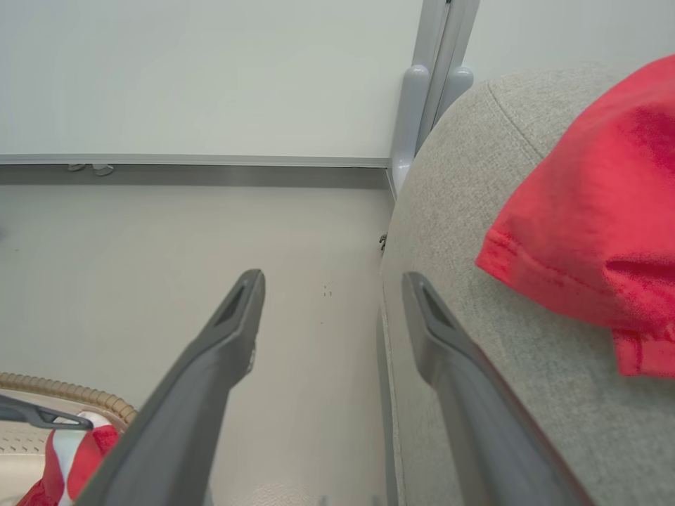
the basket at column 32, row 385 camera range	24cm
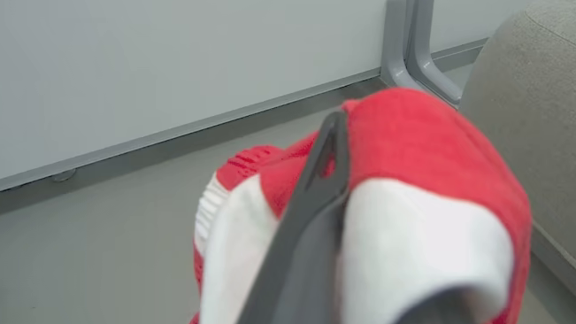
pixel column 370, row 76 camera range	84cm
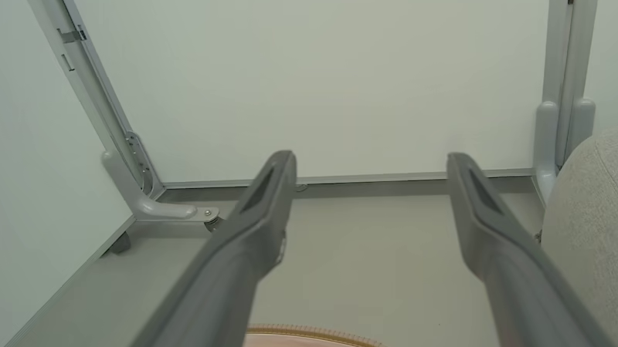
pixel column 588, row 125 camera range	67cm
